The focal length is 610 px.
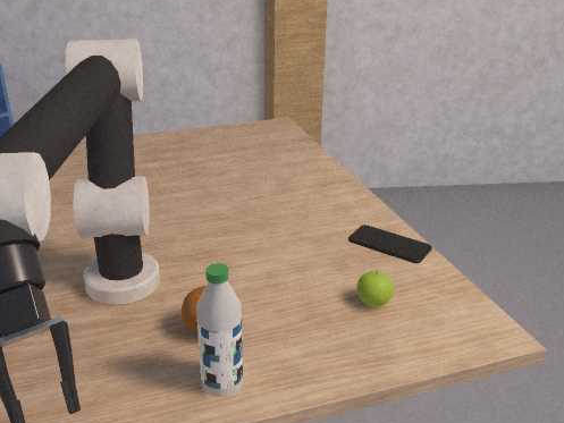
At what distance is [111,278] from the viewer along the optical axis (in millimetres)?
1061

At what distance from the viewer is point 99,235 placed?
40.12 inches

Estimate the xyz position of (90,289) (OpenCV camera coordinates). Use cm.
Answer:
(-33.7, 13.8, 105.8)

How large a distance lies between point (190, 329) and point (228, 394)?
13.9 cm

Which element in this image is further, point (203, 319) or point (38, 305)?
point (203, 319)

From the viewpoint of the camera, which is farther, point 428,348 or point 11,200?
point 428,348

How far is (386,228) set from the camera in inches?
51.71

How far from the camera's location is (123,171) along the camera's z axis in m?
1.006

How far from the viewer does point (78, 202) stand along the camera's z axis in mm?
984

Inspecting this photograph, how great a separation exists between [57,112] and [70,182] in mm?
741

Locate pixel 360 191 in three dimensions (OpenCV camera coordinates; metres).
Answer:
(0.188, -0.049, 1.474)

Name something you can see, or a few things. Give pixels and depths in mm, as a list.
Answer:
- phone (390, 244): 1239 mm
- bottle (219, 335): 817 mm

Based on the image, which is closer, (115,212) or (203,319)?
(203,319)

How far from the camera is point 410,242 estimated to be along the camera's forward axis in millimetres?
1248

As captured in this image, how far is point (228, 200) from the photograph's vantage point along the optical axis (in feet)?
4.668

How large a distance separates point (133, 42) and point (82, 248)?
17.76 inches

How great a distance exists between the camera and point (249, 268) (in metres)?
1.168

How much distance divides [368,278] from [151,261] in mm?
396
